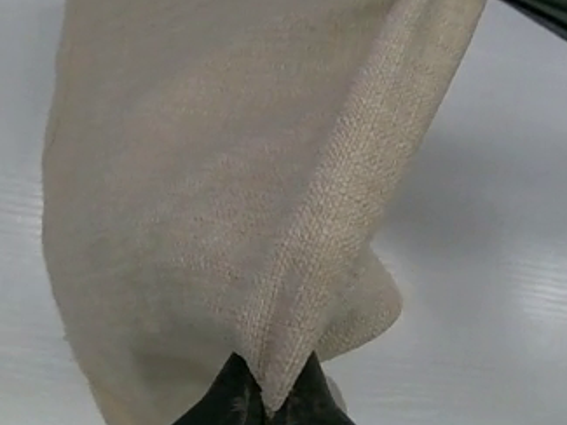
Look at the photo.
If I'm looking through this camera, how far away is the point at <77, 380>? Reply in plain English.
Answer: The depth of the point at <77, 380> is 36.3 centimeters.
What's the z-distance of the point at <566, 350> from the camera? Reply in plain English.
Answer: Measured from the camera, the point at <566, 350> is 40.4 centimeters away.
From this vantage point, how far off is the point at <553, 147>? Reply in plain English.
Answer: The point at <553, 147> appears at a camera distance of 42.0 centimeters.
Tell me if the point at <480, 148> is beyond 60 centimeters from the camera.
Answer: No.
